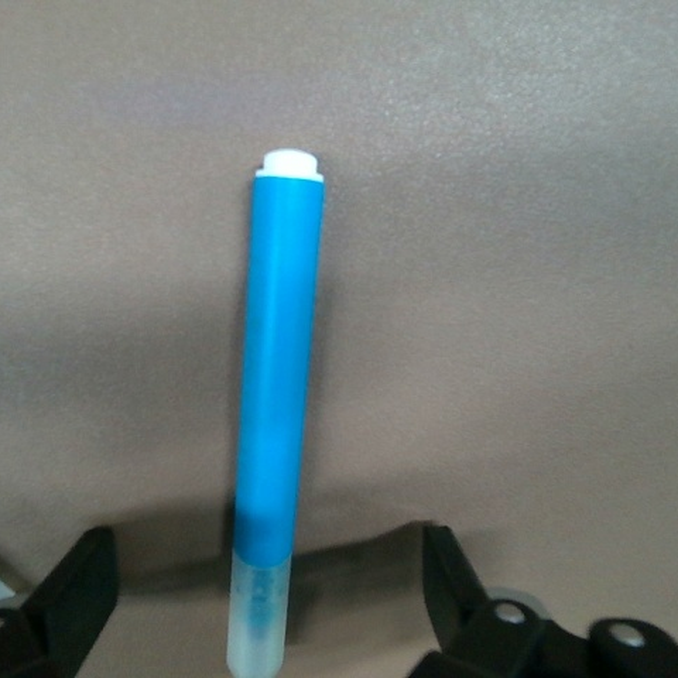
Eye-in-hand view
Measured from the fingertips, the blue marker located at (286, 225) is 4 inches away.
